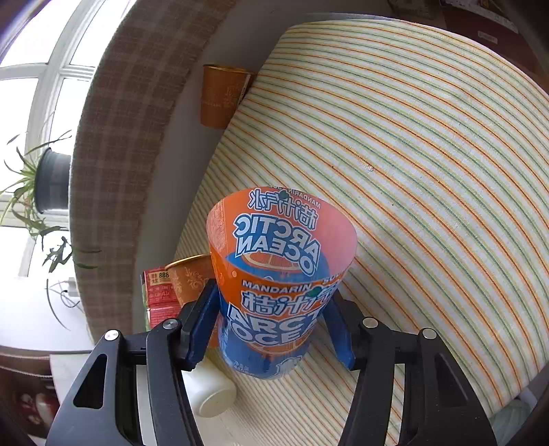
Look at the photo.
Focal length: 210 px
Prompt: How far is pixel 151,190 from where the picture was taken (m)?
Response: 0.285 meters

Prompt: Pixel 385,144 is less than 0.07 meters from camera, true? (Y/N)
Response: N

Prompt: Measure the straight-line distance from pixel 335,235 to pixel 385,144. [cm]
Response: 8.5 centimeters

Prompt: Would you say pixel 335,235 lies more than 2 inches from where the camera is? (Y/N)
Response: Y

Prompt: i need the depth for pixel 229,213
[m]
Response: 0.089 meters

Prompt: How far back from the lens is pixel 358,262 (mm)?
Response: 131 millimeters

